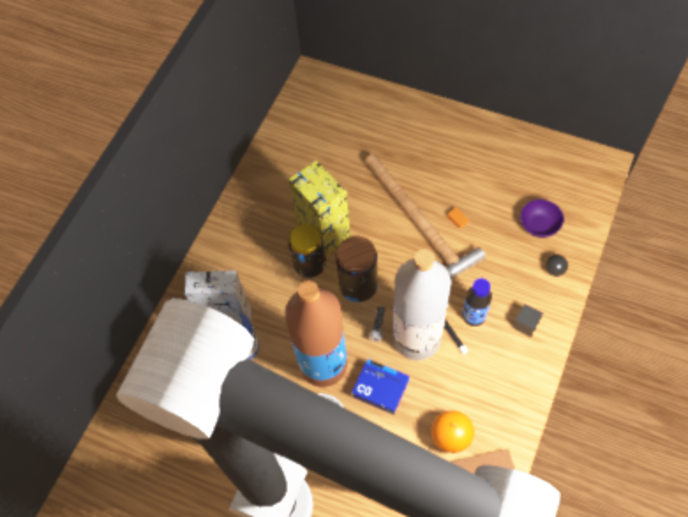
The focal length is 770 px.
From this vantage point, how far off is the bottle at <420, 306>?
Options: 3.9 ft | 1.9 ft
3.9 ft

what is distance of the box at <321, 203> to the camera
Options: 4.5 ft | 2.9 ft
4.5 ft

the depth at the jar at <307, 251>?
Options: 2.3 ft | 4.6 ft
4.6 ft

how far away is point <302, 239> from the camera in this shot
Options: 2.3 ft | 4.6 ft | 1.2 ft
4.6 ft

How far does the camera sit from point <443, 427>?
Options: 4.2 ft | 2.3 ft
4.2 ft

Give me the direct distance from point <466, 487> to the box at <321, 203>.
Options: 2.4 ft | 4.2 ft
2.4 ft

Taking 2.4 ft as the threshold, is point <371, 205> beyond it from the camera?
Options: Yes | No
Yes

